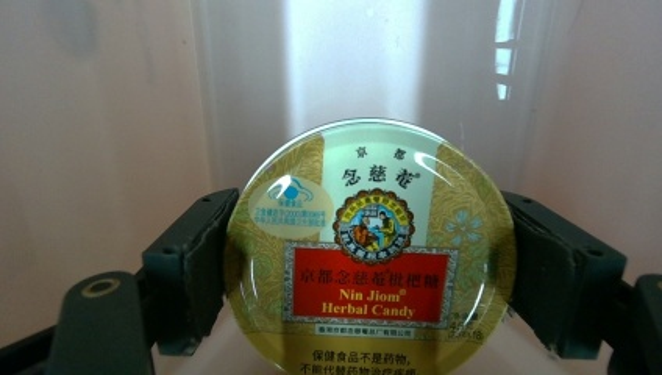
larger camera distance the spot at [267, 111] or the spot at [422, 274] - The spot at [267, 111]
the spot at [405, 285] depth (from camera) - 67mm
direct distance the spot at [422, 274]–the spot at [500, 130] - 107mm
